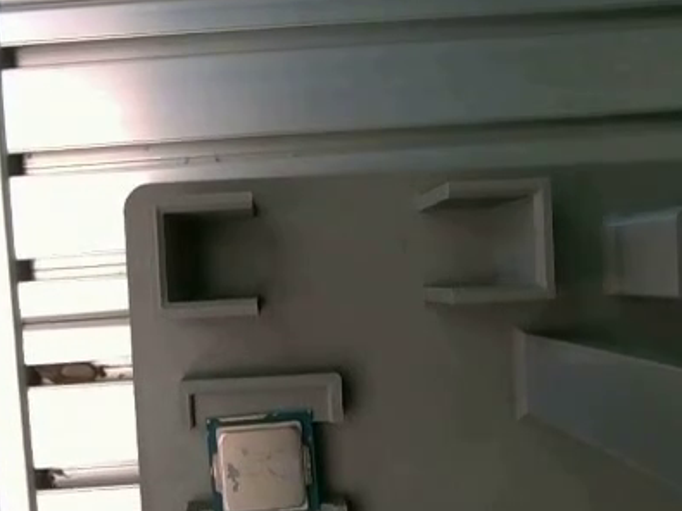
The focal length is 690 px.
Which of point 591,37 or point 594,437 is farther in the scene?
point 591,37

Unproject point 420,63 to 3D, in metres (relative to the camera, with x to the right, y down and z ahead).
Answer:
(0.029, -0.072, 0.264)

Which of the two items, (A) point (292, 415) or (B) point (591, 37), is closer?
(A) point (292, 415)

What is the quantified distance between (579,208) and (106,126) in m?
0.18

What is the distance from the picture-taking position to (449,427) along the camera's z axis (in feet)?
0.84

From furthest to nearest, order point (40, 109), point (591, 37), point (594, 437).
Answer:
point (591, 37) → point (40, 109) → point (594, 437)

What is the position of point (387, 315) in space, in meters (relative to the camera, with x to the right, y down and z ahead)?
(0.017, 0.022, 0.254)

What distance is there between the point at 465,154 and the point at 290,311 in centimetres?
8.9

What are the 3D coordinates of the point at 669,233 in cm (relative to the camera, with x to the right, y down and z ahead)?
(10.4, -0.7, 22.9)

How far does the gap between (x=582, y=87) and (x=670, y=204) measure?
0.06 meters

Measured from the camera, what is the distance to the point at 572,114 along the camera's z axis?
271 millimetres

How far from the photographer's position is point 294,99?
258 millimetres

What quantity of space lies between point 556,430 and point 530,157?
104 millimetres

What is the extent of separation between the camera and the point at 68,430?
24.7 centimetres

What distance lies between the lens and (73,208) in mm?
248

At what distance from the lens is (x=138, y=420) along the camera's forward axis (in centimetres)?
24.4

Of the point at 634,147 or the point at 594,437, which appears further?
the point at 634,147

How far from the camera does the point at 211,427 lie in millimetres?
235

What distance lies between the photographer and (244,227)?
9.80 inches

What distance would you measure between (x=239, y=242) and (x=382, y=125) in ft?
0.23

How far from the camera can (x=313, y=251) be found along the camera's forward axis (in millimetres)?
251

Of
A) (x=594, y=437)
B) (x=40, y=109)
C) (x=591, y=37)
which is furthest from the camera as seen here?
(x=591, y=37)

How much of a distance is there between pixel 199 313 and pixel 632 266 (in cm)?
15.2
